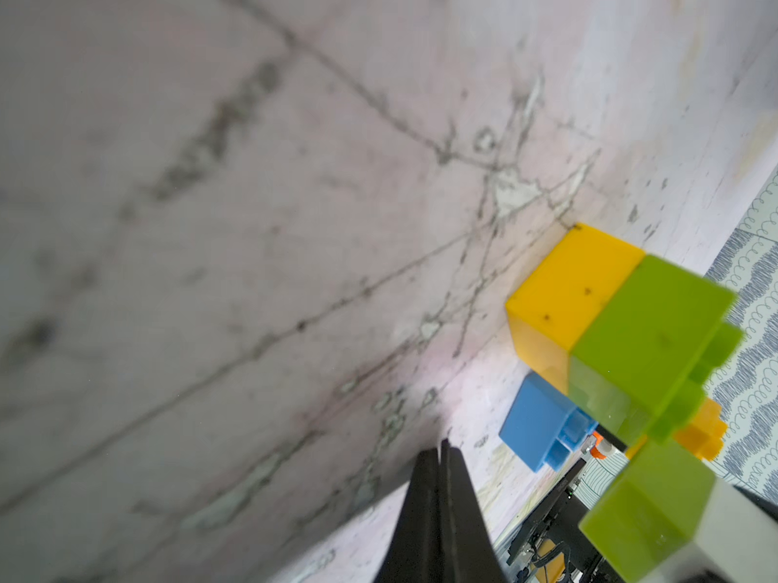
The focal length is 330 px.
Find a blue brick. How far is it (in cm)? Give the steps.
Location: (546, 428)
Edges: (513, 403), (571, 451)
Span in pixels = √((571 − 513)² + (451 − 403)²) = 75 px
Real span ≈ 2.8 cm
Depth = focal length × real span ÷ span in pixels = 330 × 2.8 ÷ 75 = 12.3 cm
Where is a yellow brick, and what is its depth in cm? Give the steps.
Location: (562, 296)
Edges: (527, 279), (595, 317)
Span in pixels = √((595 − 527)² + (317 − 279)²) = 78 px
Real span ≈ 1.8 cm
Depth = focal length × real span ÷ span in pixels = 330 × 1.8 ÷ 78 = 7.6 cm
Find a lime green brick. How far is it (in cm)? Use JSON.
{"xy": [644, 519], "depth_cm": 9.6}
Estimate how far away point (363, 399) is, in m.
0.062
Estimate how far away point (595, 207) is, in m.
0.096
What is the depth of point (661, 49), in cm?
7.8
